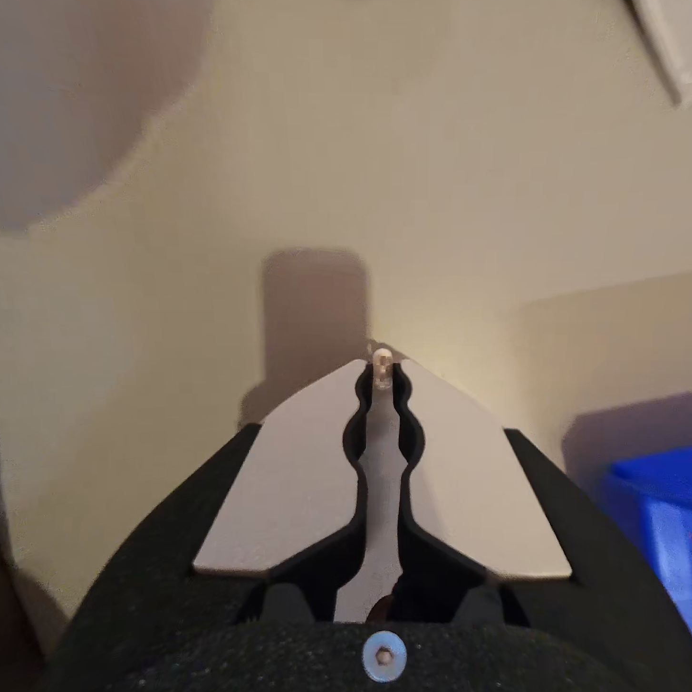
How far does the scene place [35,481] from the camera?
19.3cm

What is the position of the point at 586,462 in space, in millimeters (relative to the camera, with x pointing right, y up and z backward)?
(118, -57, -170)

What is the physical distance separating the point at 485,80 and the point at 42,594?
1.050 feet

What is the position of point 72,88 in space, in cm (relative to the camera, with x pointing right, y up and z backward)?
(-11.7, 11.0, -19.5)

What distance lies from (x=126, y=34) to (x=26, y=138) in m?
0.063

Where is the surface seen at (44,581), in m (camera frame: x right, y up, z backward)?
(-0.146, -0.116, -0.191)

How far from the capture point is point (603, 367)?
0.171m

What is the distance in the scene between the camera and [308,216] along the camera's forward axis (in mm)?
186

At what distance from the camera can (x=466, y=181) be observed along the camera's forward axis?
0.591ft

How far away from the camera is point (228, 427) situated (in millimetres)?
186

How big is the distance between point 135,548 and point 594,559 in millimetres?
80

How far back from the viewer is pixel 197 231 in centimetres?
19.0

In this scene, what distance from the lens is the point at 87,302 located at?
193 mm

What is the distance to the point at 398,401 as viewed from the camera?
120 millimetres

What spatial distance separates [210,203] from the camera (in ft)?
0.622

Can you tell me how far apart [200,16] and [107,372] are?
0.533ft

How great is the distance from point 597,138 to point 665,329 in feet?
0.308

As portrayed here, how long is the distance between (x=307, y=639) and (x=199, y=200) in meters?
0.185
